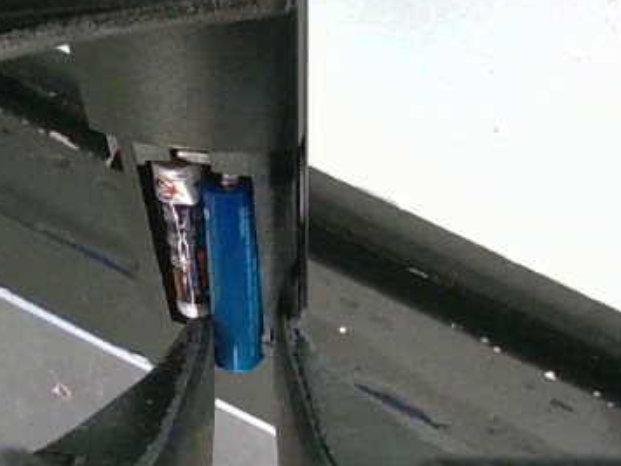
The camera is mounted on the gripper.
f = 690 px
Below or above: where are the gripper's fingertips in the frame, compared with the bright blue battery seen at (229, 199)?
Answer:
Below.
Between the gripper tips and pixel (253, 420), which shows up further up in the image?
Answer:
The gripper tips.
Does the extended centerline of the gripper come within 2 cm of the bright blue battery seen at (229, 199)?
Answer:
No.
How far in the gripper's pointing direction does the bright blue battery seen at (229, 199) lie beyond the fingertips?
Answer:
Roughly 0.6 cm.
